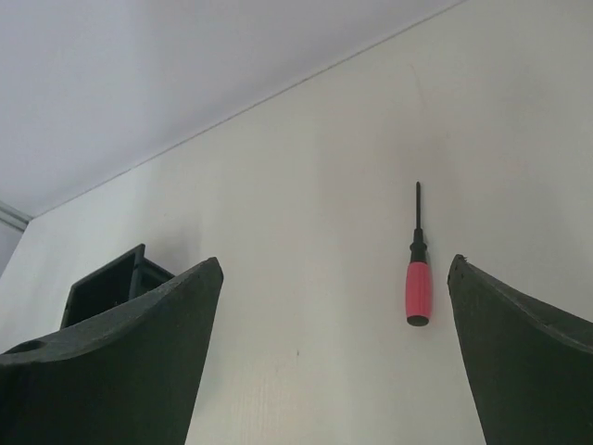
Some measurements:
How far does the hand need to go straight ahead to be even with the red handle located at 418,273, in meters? 0.10 meters forward.
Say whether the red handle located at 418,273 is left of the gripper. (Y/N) N
